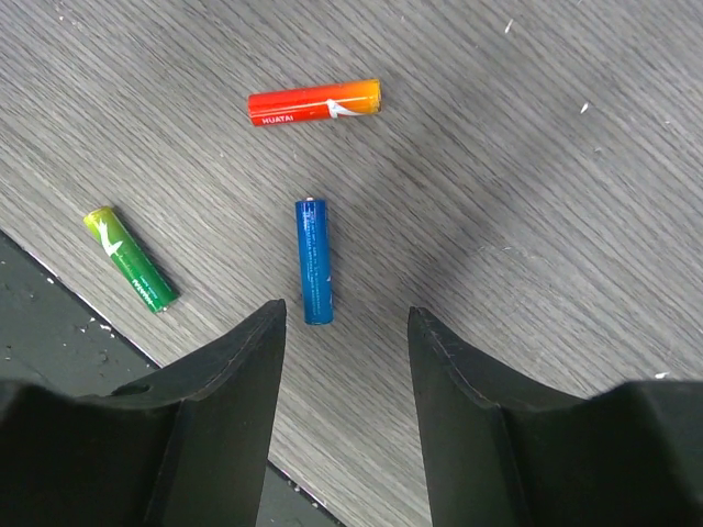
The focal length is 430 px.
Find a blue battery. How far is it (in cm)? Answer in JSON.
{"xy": [314, 261], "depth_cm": 14.4}
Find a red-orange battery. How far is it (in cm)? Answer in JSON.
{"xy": [314, 103], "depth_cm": 13.4}
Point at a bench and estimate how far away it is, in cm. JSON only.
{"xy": [549, 165], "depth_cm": 13.7}
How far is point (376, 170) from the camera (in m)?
0.145
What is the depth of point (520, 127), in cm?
13.6
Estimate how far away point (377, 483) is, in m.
0.168
